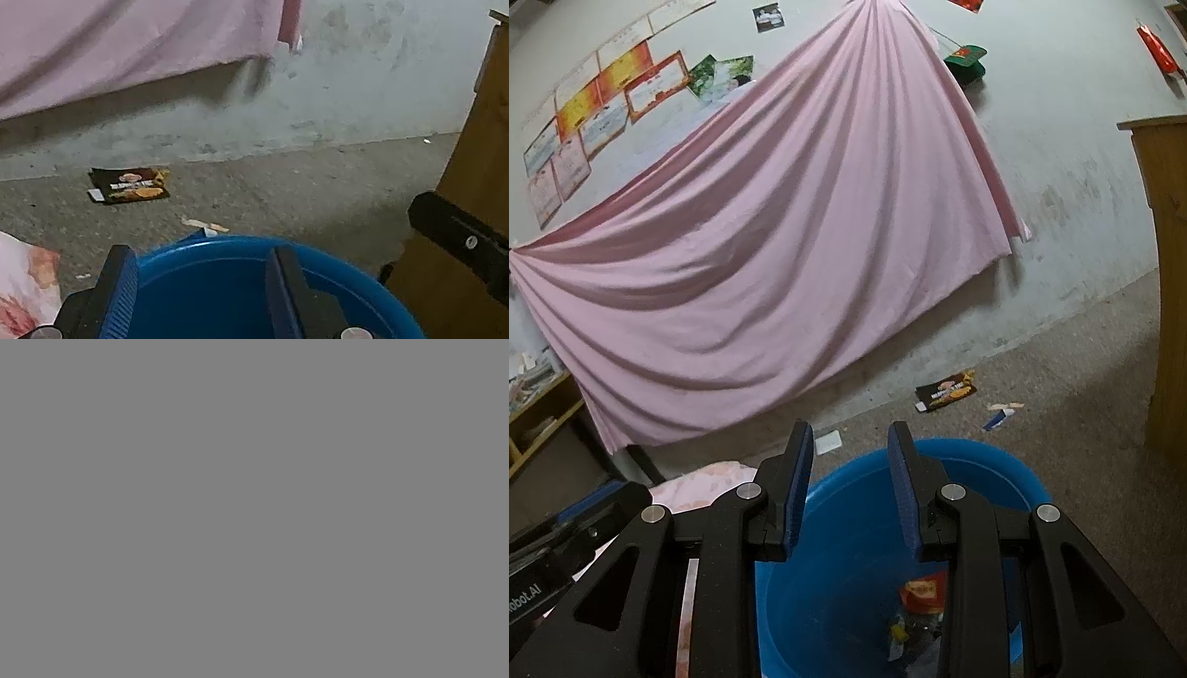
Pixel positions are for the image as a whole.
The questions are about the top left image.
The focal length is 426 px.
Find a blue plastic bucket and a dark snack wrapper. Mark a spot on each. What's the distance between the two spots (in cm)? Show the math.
Blue plastic bucket: at (366, 292), depth: about 32.5 cm
Dark snack wrapper: at (129, 185), depth: about 118.2 cm
Difference across the image: about 33.2 cm
Depth difference = 118.2 - 32.5 = 85.7 cm
Straight-line distance = sqrt(difference across the image^2 + depth difference^2) = sqrt(33.2^2 + 85.7^2) = 91.9 cm
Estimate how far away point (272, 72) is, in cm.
130.7
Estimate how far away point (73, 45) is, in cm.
91.3
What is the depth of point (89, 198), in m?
1.105
